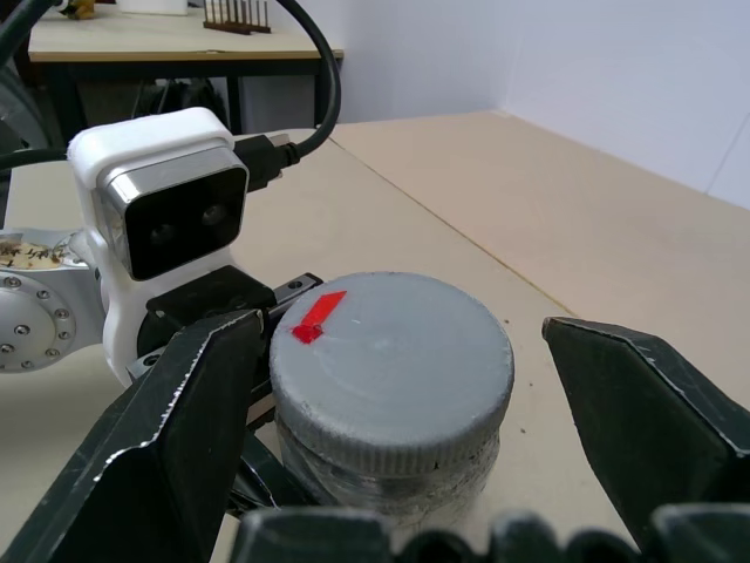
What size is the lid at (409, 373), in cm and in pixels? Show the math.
Actual size ≈ 4.8 cm
Edges: (271, 373), (512, 373)
Apparent size = 512 − 271 = 241 px
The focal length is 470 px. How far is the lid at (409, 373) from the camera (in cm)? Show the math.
Depth = focal length × actual size ÷ apparent size = 470 × 4.8 ÷ 241 = 9.4 cm
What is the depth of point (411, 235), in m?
0.45
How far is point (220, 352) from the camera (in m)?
0.08
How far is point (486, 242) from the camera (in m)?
0.45
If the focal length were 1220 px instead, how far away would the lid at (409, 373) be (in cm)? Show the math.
Depth = focal length × actual size ÷ apparent size = 1220 × 4.8 ÷ 241 = 24.3 cm
